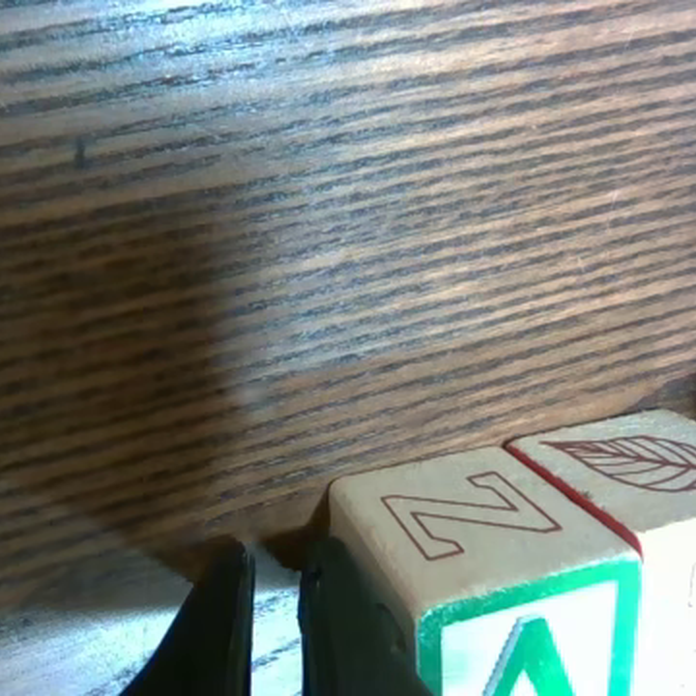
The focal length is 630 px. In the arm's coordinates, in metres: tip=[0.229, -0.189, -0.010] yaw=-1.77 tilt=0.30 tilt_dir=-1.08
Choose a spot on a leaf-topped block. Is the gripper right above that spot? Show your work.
Leaf-topped block: at (683, 532)
Where the gripper would land: (260, 563)
Offset right in the picture ≈ 0.046 m
Offset up in the picture ≈ 0.016 m
Picture right, in the arm's axes = (cos(yaw), sin(yaw)) = (cos(-1.77), sin(-1.77)) = (-0.198, -0.980)
Picture up, in the arm's axes = (-sin(yaw), cos(yaw)) = (0.980, -0.198)
Move = offset right × picture right + offset up × picture up = 0.046 × (-0.198, -0.980) + 0.016 × (0.980, -0.198) = (0.007, -0.048) m
New position = tip + move = (0.229, -0.189) + (0.007, -0.048) = (0.236, -0.237) m
Distance to move = √(0.007² + (-0.048)²) = 0.049 m
Lined up (within 0.02 m)? 0.049 ≥ 0.02, so no
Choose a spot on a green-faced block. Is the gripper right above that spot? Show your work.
Green-faced block: at (490, 580)
Where the gripper would land: (260, 563)
Offset right in the picture ≈ 0.020 m
Offset up in the picture ≈ 0.013 m, ignoring height (the point only appears below the landing spot because of the viewpoint)
Picture right, in the arm's axes = (cos(yaw), sin(yaw)) = (cos(-1.77), sin(-1.77)) = (-0.198, -0.980)
Picture up, in the arm's axes = (-sin(yaw), cos(yaw)) = (0.980, -0.198)
Move = offset right × picture right + offset up × picture up = 0.020 × (-0.198, -0.980) + 0.013 × (0.980, -0.198) = (0.009, -0.022) m
New position = tip + move = (0.229, -0.189) + (0.009, -0.022) = (0.238, -0.211) m
Distance to move = √(0.009² + (-0.022)²) = 0.024 m
Lined up (within 0.02 m)? 0.024 ≥ 0.02, so no
